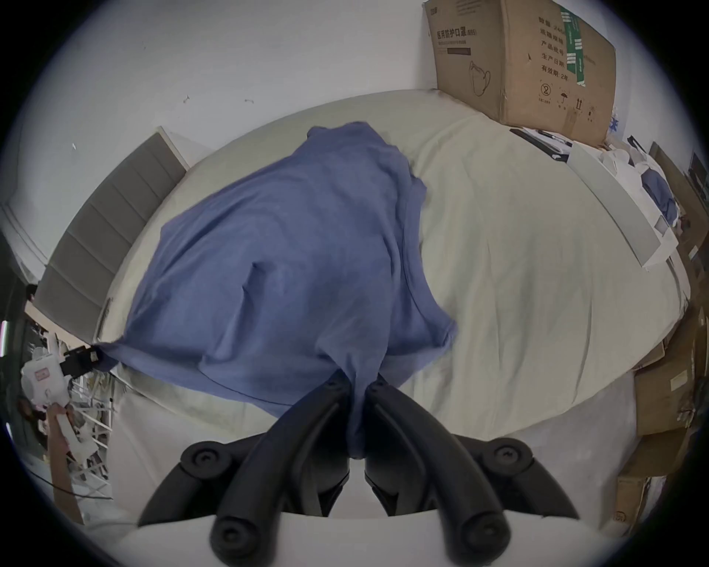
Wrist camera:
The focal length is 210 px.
Could you tell me how far apart the point at (442, 134) and the point at (350, 156) really are, in m? approx 0.218 m
What is the depth separation between the point at (444, 355) and the point at (266, 265), the farther of the two, in m? Roughly 0.083 m.
Judge whether the point at (350, 156) lies more than 0.14 m away from the camera. yes
From the camera, how far is the point at (387, 168), in m? Roughly 0.273 m.
Determine the distance from the point at (223, 262) to the point at (266, 265). Report lengths in m. Around 0.084 m.
